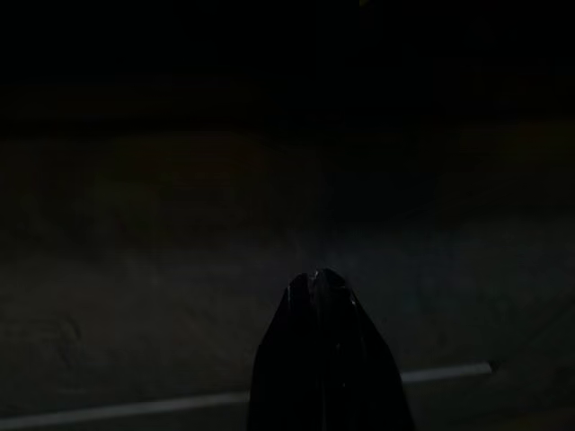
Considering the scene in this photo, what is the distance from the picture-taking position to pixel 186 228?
4.89 inches

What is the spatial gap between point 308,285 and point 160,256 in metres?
0.064

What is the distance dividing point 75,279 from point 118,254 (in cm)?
2.4

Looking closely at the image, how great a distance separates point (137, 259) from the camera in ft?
0.429

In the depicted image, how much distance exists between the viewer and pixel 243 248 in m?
0.134

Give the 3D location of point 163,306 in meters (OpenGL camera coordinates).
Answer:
(-0.057, -0.041, -0.157)

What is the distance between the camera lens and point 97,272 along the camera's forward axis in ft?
0.442

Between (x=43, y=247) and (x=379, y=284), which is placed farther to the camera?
(x=379, y=284)

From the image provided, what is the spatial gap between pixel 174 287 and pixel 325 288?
7.9 cm

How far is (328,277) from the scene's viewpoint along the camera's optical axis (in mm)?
96

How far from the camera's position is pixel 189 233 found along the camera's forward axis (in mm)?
126

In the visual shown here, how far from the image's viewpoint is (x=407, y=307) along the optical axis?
0.174m

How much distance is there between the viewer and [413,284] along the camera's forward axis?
16.2 cm

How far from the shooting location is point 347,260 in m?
0.142

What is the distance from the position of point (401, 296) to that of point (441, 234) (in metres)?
0.039

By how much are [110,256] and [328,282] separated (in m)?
0.084

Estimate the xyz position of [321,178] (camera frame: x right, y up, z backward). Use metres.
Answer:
(0.009, 0.012, -0.130)

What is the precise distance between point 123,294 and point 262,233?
0.066 m

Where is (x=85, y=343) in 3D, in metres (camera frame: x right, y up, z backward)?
(-0.096, -0.059, -0.164)
